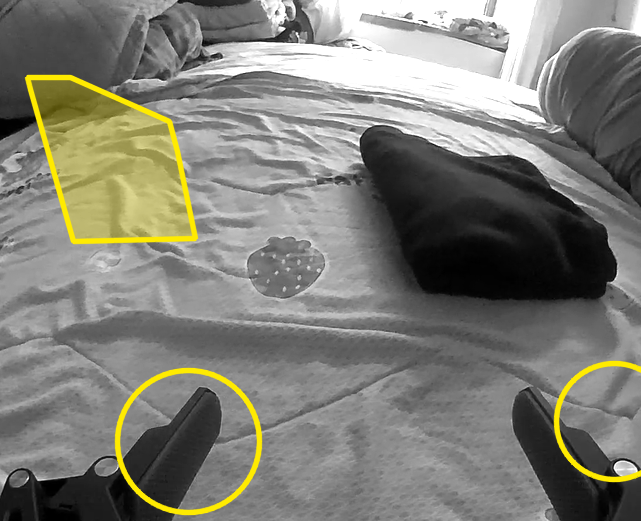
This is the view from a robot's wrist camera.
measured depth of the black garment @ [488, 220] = 23 centimetres
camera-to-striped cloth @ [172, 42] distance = 69 centimetres
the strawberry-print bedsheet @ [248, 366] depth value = 18 centimetres
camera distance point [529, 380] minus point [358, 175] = -21 centimetres
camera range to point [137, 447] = 7 centimetres
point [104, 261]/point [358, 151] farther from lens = Point [358, 151]
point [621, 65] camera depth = 41 centimetres
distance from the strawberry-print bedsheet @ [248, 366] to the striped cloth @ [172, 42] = 83 centimetres
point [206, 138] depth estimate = 45 centimetres
